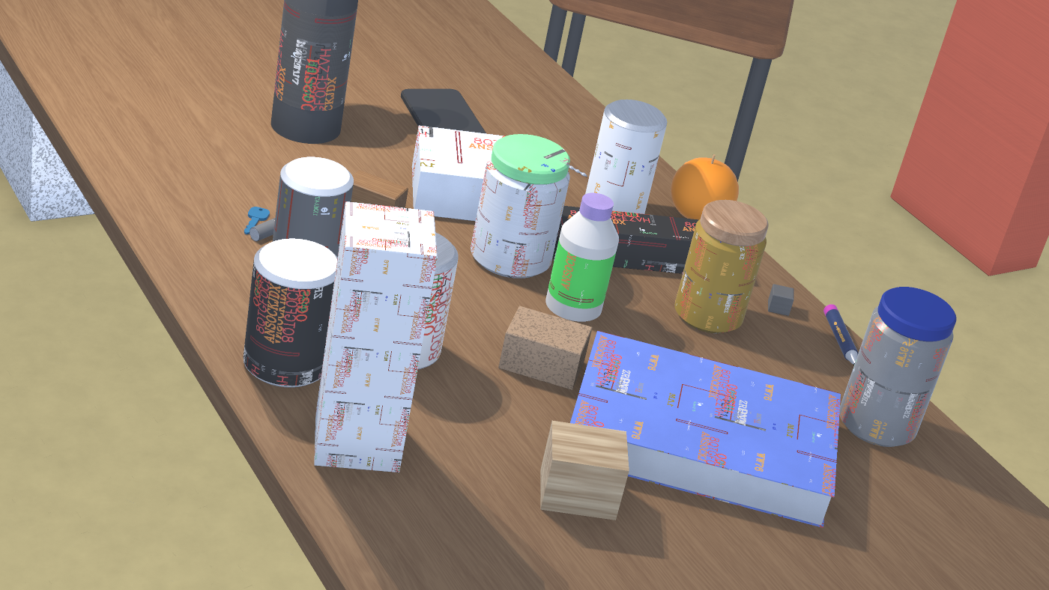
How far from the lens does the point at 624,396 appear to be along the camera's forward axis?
1.49 meters

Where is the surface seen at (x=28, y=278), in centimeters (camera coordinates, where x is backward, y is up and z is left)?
(-284.3, 2.7, 82.4)

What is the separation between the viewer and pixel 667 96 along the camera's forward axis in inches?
152.41

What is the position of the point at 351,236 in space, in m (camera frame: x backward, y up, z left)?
(-1.289, 0.044, 0.131)

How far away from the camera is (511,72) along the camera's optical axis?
207.1cm

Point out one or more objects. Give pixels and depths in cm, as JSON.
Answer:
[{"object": "bottle", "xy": [584, 260], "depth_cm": 160.0}, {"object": "jar", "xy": [898, 366], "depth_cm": 150.1}]

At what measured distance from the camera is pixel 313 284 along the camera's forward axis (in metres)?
1.41

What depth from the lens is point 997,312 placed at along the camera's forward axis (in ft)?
10.89

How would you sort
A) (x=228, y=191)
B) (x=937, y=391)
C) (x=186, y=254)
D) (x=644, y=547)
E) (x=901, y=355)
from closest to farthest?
1. (x=644, y=547)
2. (x=901, y=355)
3. (x=186, y=254)
4. (x=228, y=191)
5. (x=937, y=391)

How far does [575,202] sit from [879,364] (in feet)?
1.45

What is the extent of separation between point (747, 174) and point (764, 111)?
1.080 ft

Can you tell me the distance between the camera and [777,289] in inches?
67.37

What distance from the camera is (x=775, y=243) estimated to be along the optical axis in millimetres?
3392

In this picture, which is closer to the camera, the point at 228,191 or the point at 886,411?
the point at 886,411

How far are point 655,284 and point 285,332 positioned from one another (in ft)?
1.44

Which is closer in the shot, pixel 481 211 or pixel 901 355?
pixel 901 355

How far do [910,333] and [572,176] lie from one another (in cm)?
51.1

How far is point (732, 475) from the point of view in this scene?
56.34 inches
